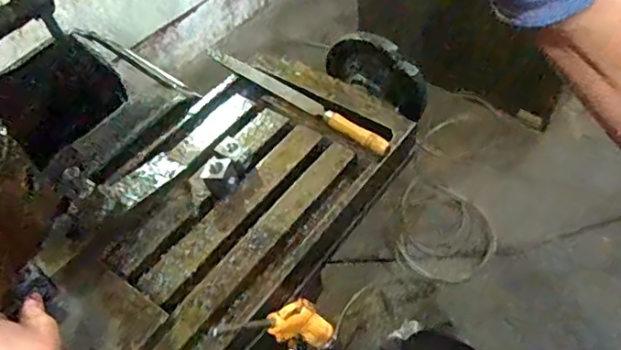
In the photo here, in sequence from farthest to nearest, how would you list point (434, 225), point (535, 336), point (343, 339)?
point (434, 225), point (535, 336), point (343, 339)

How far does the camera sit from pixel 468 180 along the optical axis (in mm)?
1594

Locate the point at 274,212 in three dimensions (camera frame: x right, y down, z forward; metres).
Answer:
(-0.037, 0.038, 0.552)

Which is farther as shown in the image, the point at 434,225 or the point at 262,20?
the point at 262,20

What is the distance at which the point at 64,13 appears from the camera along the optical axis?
1.697 m

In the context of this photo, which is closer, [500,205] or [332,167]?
[332,167]

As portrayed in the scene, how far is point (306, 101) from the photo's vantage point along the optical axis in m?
0.642

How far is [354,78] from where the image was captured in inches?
29.60

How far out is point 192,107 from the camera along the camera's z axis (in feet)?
2.170

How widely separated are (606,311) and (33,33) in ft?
5.792

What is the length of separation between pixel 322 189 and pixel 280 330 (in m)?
0.152

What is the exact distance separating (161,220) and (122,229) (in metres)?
0.039

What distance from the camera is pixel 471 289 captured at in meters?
1.489

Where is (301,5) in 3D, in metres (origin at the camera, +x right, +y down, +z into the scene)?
(-0.040, -0.773, 2.474)

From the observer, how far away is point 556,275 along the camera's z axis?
1.468 metres

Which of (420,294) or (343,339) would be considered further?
(420,294)

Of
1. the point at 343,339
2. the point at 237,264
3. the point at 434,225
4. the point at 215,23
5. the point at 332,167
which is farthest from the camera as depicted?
the point at 215,23

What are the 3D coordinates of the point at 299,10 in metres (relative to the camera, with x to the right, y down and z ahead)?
(-0.048, -0.748, 2.476)

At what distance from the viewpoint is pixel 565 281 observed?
145.7 centimetres

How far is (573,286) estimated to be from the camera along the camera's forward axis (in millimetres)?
1445

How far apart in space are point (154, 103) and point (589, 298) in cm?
126.8

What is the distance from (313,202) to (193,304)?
156 mm

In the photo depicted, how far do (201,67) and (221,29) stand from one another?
0.193m
